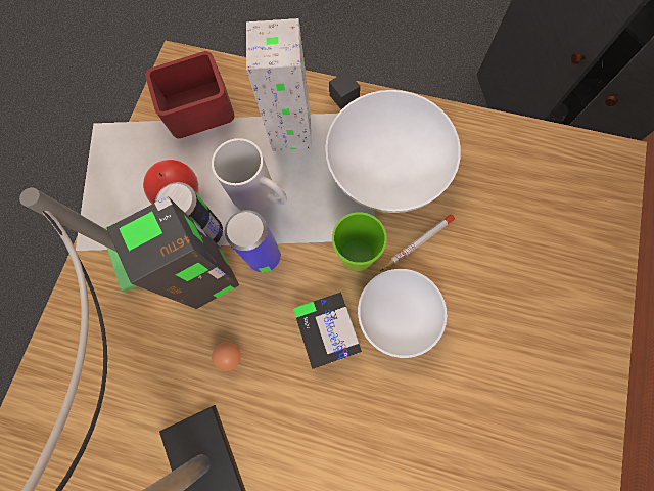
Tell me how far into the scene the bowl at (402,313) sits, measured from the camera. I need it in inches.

Approximately 24.0 inches

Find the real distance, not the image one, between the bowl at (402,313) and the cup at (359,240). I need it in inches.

Approximately 5.0 inches

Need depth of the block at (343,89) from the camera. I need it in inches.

Approximately 26.7 inches

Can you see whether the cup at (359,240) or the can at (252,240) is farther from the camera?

The cup

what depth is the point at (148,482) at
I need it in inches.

Approximately 22.2 inches

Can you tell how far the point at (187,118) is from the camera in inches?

Approximately 26.1 inches

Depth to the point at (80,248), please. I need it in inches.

Approximately 25.9 inches

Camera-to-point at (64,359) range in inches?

Approximately 24.0 inches

